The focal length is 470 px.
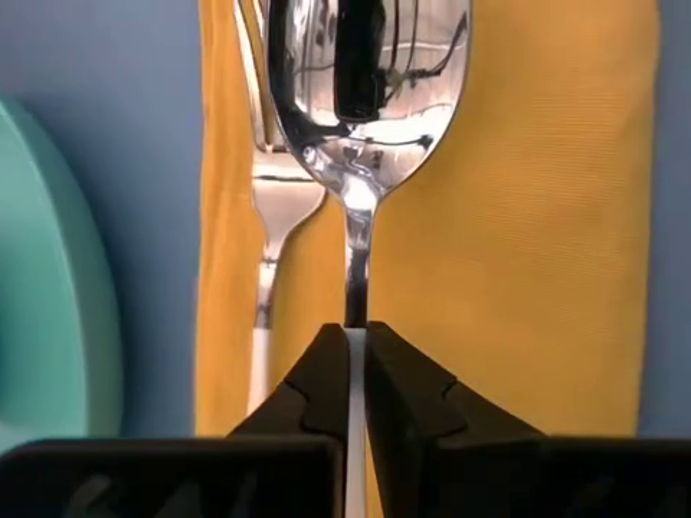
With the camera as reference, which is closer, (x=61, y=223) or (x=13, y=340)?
(x=61, y=223)

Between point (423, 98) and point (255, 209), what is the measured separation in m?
0.07

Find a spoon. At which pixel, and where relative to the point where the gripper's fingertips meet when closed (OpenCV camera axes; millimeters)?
(367, 72), offset (4, -58, -12)

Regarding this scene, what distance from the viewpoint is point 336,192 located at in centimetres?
10.4

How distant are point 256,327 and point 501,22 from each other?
109 millimetres

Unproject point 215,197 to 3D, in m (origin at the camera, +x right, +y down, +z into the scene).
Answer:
(-0.044, -0.020, 0.152)

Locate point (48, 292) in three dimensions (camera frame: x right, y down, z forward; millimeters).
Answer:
(-133, 15, 196)

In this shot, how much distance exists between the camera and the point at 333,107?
10.0cm

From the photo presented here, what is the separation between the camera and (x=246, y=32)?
0.473 ft

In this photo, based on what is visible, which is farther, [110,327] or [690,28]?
[110,327]

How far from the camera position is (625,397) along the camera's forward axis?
10.8cm

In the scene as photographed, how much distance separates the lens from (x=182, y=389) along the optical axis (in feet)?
0.56

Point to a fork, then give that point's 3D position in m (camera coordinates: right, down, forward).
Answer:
(281, 210), at (-0.020, -0.015, 0.142)

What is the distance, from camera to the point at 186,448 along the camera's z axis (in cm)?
3.3

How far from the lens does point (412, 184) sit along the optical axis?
0.13 metres

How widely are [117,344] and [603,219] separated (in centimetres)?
16.0

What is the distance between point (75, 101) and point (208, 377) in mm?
131

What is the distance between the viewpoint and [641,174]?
0.10 meters

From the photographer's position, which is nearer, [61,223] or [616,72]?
[616,72]
